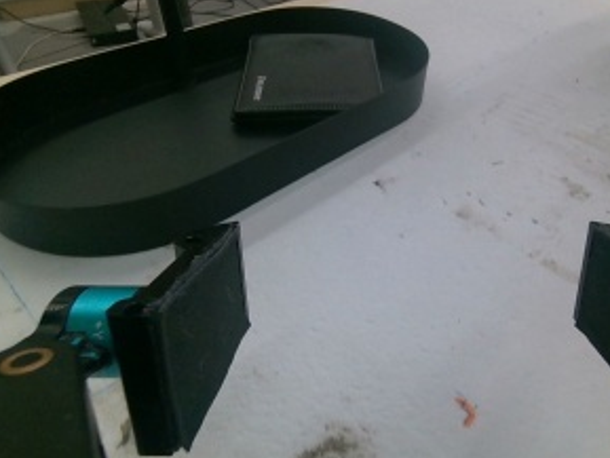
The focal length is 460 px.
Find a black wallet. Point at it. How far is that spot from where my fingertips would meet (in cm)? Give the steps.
Where the fingertips would meet: pixel (410, 275), depth ~ 11.4 cm
Black wallet: pixel (311, 77), depth ~ 32.0 cm
Ahead = object depth - fingertip depth = 32.0 - 11.4 = 20.6 cm
Right of the fingertips ~ -5.2 cm
Down from the fingertips ~ -12.5 cm
Total distance = sqrt(ahead**2 + right**2 + down**2) = sqrt(20.6**2 + (-5.2)**2 + (-12.5)**2) = 24.7 cm
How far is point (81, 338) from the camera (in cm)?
7.4
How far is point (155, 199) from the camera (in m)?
0.203
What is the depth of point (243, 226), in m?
0.233
